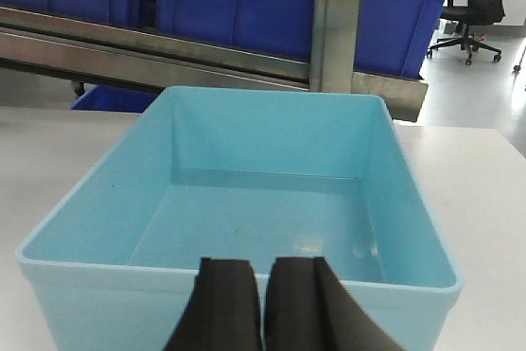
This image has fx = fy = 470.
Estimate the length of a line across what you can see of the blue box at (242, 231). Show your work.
True size: about 25.2 cm
Opposite edges: (17, 259), (427, 209)
Size in pixels = sqrt((427 - 17)^2 + (259 - 209)^2) = 413 px
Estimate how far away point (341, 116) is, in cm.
52.5
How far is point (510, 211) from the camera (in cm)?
51.0
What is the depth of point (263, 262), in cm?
41.8
